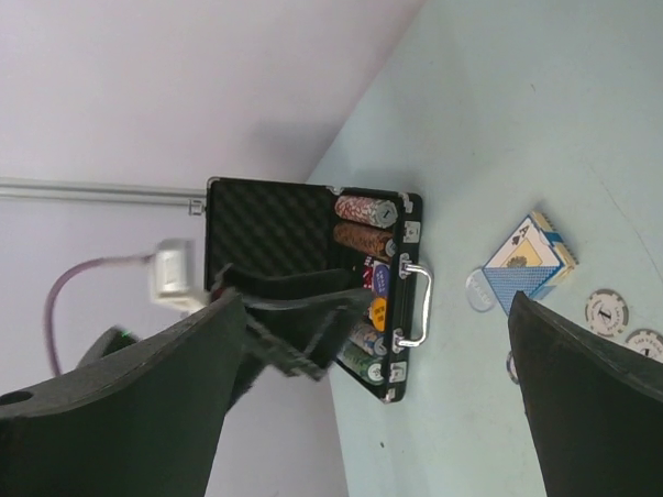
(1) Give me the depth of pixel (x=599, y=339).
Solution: 101 millimetres
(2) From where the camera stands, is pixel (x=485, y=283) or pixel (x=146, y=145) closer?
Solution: Pixel (x=485, y=283)
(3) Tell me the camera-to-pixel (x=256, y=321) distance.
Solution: 366 millimetres
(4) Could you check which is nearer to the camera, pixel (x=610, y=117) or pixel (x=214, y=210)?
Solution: Pixel (x=610, y=117)
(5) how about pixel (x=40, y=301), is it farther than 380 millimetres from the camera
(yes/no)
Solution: Yes
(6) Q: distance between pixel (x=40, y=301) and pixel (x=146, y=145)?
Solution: 324 millimetres
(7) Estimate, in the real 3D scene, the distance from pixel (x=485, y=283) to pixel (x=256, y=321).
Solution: 279 millimetres
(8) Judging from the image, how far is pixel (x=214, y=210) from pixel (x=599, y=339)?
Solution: 722 millimetres
